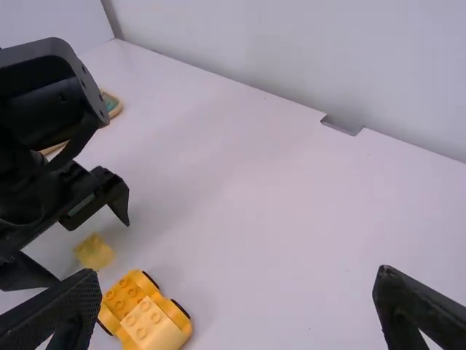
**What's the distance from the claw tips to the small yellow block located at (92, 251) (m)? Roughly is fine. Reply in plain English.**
Right now, the small yellow block located at (92, 251) is 0.29m from the gripper tips.

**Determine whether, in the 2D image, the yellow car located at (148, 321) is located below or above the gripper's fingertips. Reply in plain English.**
In the 2D image, the yellow car located at (148, 321) is below the gripper's fingertips.

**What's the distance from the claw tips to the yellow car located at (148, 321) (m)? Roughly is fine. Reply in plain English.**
Right now, the yellow car located at (148, 321) is 0.20m from the gripper tips.

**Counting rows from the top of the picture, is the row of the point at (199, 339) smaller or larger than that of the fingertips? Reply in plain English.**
The row number is larger for the point at (199, 339).

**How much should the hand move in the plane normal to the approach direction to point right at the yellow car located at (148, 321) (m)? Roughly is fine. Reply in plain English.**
To center the yellow car located at (148, 321) on the tool axis, the gripper moves 0.08m left and 0.15m down.

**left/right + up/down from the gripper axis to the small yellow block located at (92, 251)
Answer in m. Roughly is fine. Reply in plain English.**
Aligning the claw with the small yellow block located at (92, 251) in the gripper's own frame takes 0.16m left and 0.15m down.

